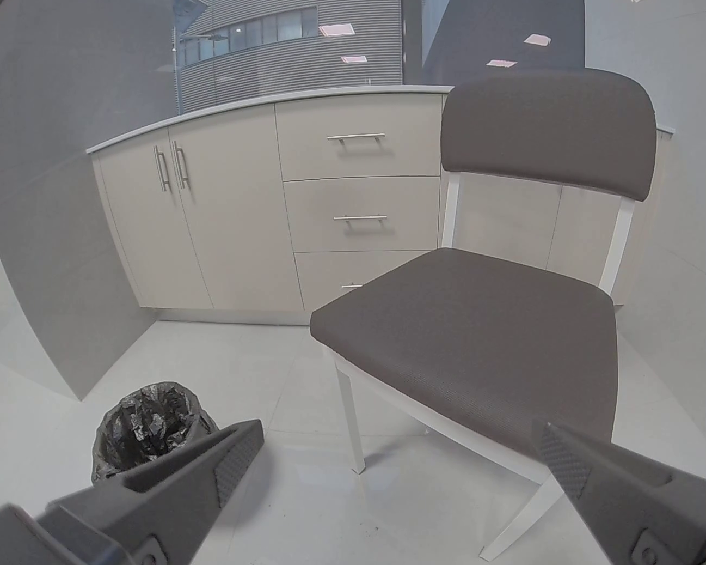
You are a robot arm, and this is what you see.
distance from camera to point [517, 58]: 0.896 metres
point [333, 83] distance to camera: 1.134 metres
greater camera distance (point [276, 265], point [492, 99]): point [276, 265]
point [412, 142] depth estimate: 0.683 metres
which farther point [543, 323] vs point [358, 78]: point [358, 78]
